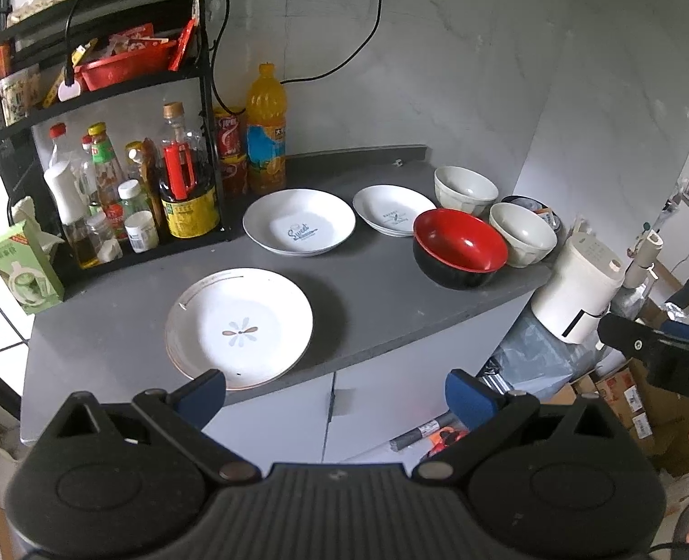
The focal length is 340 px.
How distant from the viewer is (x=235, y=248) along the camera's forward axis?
577 mm

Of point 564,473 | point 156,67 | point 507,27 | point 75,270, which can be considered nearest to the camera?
point 564,473

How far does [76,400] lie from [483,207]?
0.717 metres

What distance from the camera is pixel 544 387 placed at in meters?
0.817

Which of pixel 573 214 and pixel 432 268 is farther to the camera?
pixel 573 214

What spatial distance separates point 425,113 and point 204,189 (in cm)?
62.1

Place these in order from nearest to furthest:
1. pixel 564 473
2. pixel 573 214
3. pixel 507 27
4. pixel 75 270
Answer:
pixel 564 473, pixel 75 270, pixel 507 27, pixel 573 214

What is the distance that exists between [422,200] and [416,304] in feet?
0.889

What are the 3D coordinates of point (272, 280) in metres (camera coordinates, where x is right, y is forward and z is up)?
(-0.104, 0.488, -0.001)

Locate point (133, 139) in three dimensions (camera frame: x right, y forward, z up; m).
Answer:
(-0.419, 0.542, 0.287)

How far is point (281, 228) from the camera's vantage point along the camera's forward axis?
0.620 m

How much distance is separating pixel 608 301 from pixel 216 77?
103.5 cm

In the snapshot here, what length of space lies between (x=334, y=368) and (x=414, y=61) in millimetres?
728

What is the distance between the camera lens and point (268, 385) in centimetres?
41.1

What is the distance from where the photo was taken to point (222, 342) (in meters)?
0.432

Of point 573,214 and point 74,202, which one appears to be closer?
point 74,202

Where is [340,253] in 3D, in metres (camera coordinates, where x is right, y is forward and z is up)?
(-0.006, 0.589, 0.045)

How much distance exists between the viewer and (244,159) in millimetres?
645

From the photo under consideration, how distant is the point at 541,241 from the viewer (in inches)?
24.20

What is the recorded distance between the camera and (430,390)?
2.544ft

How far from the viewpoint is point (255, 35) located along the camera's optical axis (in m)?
0.523

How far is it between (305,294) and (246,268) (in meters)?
0.115

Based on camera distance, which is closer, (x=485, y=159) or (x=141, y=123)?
(x=141, y=123)
